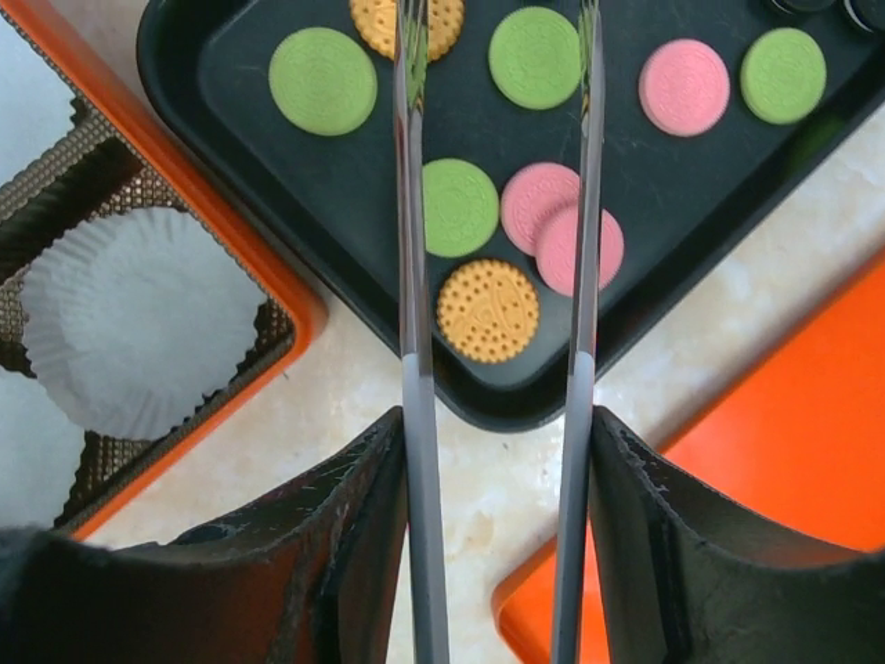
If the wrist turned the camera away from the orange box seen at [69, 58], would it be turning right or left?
Right.
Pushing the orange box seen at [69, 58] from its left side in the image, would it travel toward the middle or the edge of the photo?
The middle.
